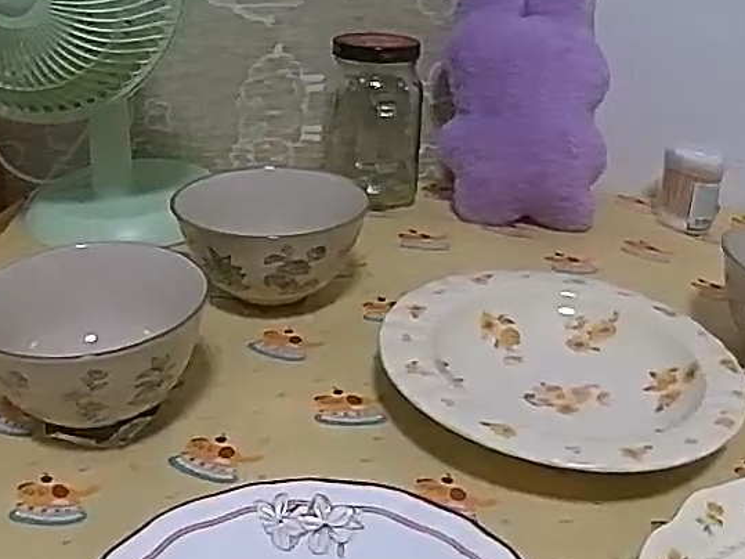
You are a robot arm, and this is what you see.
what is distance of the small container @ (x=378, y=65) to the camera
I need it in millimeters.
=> approximately 630 mm
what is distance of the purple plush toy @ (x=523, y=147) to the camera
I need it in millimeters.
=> approximately 636 mm
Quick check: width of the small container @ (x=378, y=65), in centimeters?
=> approximately 7.5 cm
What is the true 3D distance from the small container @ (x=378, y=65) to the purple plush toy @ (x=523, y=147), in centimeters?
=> approximately 13.1 cm
